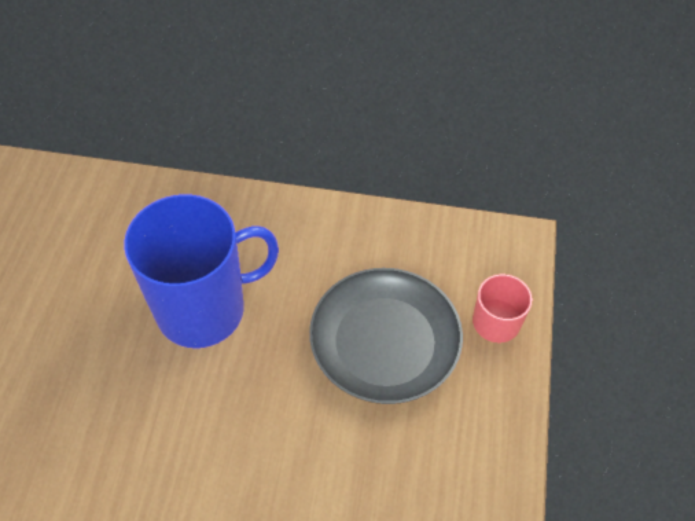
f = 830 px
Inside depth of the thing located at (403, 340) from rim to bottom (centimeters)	1.7
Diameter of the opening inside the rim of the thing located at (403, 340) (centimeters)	13.9
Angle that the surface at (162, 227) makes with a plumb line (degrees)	2
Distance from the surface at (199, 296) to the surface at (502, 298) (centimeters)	29.9
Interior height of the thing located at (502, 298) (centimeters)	4.3
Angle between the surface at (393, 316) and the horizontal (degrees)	0
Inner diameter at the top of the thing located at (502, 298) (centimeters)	4.7
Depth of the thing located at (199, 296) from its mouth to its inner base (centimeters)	12.0
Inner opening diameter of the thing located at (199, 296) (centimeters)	9.1
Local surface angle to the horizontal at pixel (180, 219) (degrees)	88
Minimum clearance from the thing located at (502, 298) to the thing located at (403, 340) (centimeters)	1.6
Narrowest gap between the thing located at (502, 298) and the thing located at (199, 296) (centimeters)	19.1
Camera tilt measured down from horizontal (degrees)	57
